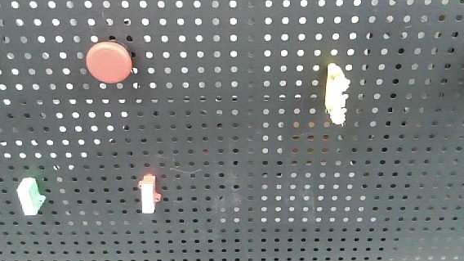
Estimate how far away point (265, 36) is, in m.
0.372
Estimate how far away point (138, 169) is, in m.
0.434
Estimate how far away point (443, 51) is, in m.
0.383
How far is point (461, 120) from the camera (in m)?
0.417
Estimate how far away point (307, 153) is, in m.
0.428
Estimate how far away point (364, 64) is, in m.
0.386
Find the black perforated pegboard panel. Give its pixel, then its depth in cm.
(234, 21), 36.6 cm
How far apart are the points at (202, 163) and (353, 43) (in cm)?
19.9
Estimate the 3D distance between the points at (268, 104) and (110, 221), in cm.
23.4
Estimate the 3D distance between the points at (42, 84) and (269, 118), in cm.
22.4
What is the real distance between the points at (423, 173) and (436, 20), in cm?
17.0
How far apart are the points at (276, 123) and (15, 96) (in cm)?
25.8
